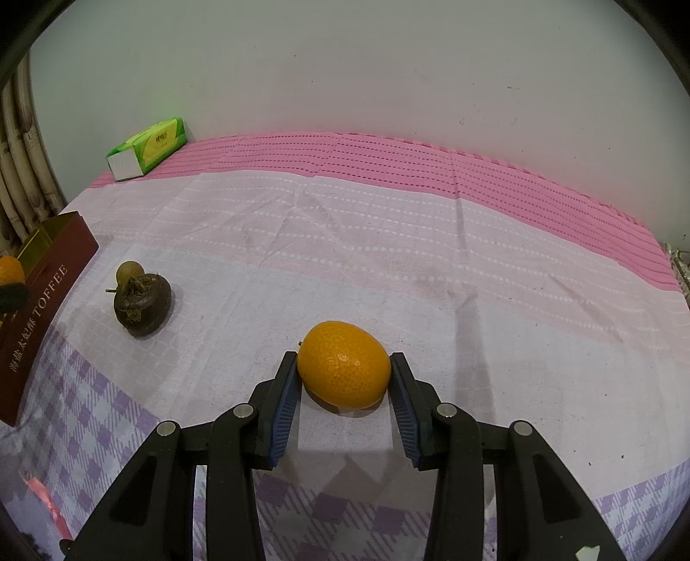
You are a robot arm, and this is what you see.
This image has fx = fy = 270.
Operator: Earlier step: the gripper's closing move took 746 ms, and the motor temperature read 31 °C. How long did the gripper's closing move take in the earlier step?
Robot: The closing move took 746 ms.
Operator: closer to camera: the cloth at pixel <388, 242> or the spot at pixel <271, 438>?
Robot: spot at pixel <271, 438>
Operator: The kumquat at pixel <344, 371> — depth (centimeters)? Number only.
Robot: 9.6
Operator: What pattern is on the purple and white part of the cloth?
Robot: It has a checked, gingham-like pattern.
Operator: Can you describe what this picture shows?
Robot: A black two-fingered gripper is around a small orange citrus fruit above a cloth-covered surface, with a dark round fruit, a green and yellow pack and a brown box farther back.
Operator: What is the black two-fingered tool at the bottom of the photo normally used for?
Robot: Gripping and picking up objects.
